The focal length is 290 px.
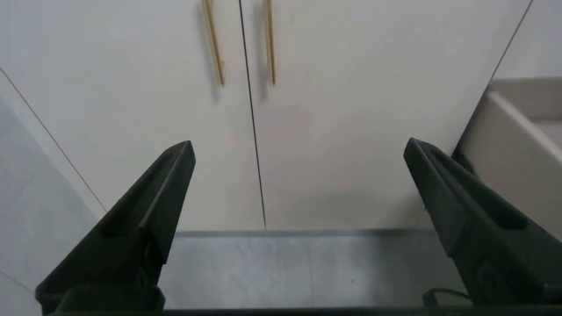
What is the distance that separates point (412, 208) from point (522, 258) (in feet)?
2.241

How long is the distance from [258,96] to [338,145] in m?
0.183

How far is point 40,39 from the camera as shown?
15.87 inches

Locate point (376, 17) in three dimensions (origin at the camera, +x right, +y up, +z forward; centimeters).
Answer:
(13.3, 19.2, 38.7)

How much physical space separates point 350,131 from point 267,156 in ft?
0.546

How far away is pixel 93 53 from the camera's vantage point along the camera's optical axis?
16.39 inches

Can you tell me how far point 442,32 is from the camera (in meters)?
0.404

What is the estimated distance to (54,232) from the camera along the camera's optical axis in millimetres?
580

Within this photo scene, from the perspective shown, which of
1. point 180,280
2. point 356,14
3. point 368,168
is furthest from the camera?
point 180,280

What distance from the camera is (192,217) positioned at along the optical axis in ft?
2.290

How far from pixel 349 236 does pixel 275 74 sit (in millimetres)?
573

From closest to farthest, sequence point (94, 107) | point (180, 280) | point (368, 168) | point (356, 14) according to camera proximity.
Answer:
point (356, 14)
point (94, 107)
point (368, 168)
point (180, 280)

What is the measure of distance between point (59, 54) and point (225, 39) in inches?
9.77

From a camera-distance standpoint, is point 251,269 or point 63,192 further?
point 251,269

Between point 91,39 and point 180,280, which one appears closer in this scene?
point 91,39

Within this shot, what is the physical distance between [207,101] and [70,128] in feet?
0.857

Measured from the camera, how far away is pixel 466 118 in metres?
0.509

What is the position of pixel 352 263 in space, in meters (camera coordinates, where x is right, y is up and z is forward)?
(0.201, -0.285, 0.775)

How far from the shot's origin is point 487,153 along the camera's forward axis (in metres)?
0.514

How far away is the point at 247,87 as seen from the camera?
1.505 feet

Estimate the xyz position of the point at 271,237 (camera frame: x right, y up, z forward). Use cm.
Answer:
(-2.1, -22.9, 83.7)

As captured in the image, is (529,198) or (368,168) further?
(368,168)

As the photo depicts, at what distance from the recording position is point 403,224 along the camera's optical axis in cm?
73.1
